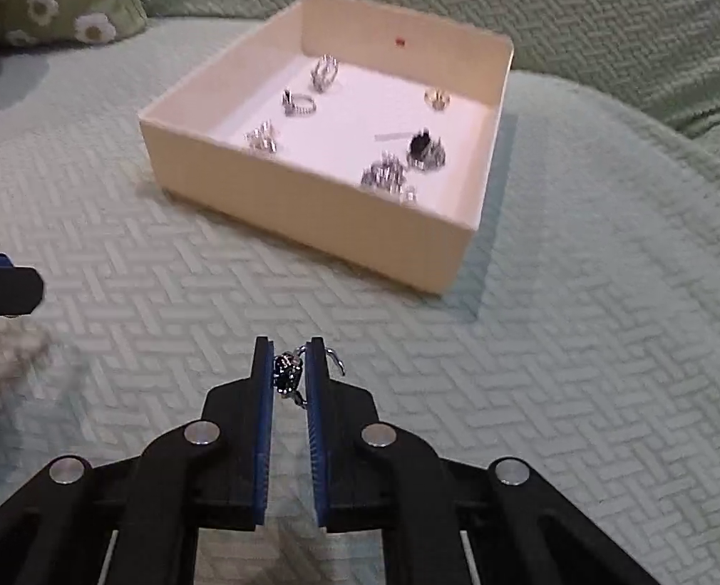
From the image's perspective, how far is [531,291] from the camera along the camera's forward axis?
0.715 feet

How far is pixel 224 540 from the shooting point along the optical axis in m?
0.141

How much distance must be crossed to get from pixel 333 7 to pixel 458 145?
0.486ft

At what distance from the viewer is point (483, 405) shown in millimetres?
182

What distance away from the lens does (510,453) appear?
171mm

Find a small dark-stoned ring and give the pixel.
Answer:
(288, 375)

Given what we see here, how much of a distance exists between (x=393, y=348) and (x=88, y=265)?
0.158 m

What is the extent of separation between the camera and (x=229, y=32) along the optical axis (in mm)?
352

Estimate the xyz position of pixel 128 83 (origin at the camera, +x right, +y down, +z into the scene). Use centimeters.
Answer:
(-18.6, -17.0, 29.2)

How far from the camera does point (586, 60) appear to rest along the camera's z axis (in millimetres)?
341

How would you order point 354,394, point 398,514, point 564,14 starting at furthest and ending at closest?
point 564,14 → point 354,394 → point 398,514

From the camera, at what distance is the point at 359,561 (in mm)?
143

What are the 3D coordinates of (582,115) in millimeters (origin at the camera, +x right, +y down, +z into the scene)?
(195, -140, 316)

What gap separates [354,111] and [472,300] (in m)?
0.160

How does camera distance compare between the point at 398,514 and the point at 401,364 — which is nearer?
the point at 398,514

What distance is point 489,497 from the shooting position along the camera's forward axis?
72 mm

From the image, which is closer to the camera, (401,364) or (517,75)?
(401,364)

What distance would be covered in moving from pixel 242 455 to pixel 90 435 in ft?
0.391
